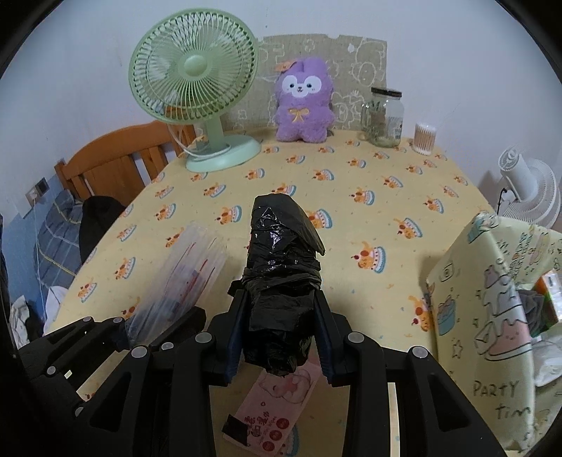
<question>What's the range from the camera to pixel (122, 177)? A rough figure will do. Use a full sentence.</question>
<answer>From the viewpoint of this photo, pixel (122, 177) is 68 cm away.</answer>
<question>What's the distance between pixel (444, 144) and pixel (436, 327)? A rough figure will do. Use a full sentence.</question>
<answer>The estimated distance from pixel (436, 327) to pixel (444, 144) is 62 cm.</answer>
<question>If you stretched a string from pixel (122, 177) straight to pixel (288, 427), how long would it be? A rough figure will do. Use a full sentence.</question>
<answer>Going straight from pixel (122, 177) to pixel (288, 427) covers 94 cm.</answer>
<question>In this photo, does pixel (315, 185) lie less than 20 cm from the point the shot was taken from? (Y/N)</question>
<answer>N</answer>
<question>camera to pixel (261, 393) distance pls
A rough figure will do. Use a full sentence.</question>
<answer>The distance between the lens and pixel (261, 393) is 12 cm.</answer>
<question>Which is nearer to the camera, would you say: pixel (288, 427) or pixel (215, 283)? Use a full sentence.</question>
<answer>Comparing how far pixel (288, 427) and pixel (215, 283) are from the camera, the nearer is pixel (288, 427).</answer>
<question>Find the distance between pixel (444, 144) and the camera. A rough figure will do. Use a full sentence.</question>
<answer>Measured from the camera, pixel (444, 144) is 46 cm away.</answer>
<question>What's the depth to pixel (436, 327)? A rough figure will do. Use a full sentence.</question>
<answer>The depth of pixel (436, 327) is 14 cm.</answer>
